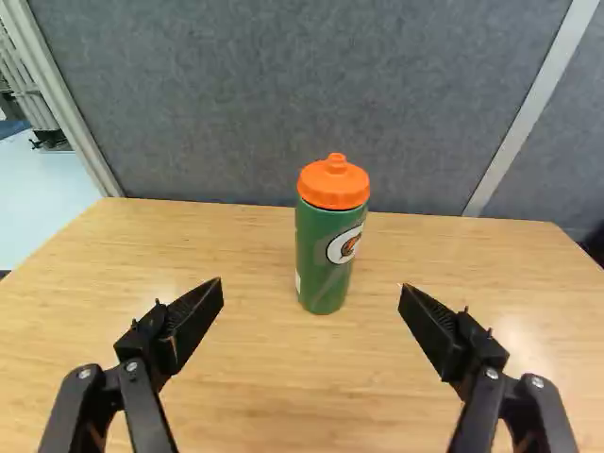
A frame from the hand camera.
Give me the range from the camera to the grey partition located at (226, 103). [cm] Reply in plain English.
The camera is 40.3 cm from the grey partition located at (226, 103).
How do the green bottle located at (324, 255) and pixel (217, 105) compare, which is closer to the camera? Reply in plain English.
I'd say the green bottle located at (324, 255).
Which is the more faraway one, pixel (354, 282) or pixel (234, 220)? Reply in plain English.
pixel (234, 220)
